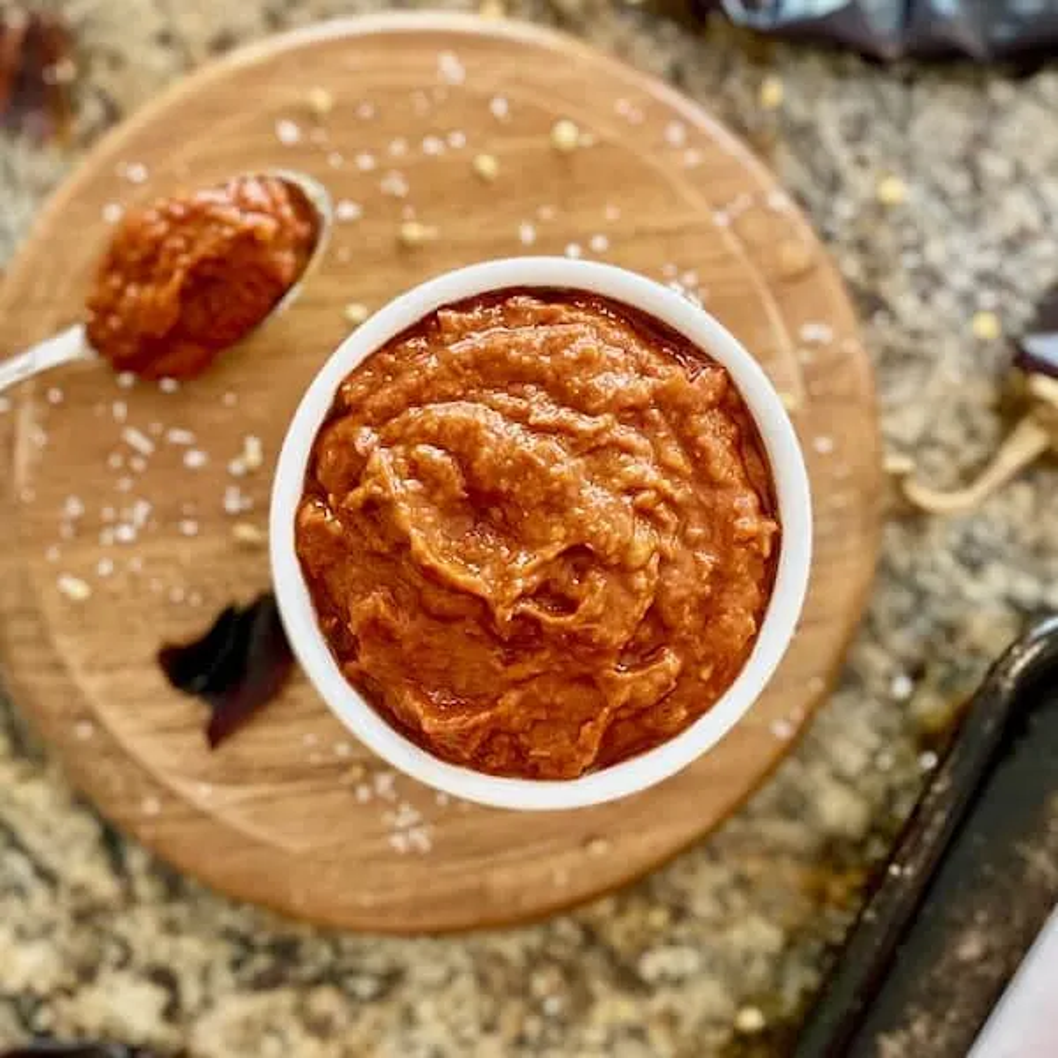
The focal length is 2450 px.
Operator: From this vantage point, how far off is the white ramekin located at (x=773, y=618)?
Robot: 403 millimetres.
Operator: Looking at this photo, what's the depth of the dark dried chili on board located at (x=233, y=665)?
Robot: 457 millimetres.
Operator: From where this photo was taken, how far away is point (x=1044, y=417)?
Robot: 480 millimetres.
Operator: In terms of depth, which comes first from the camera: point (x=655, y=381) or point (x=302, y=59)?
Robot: Point (x=655, y=381).
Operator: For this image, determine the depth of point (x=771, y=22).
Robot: 485 millimetres.
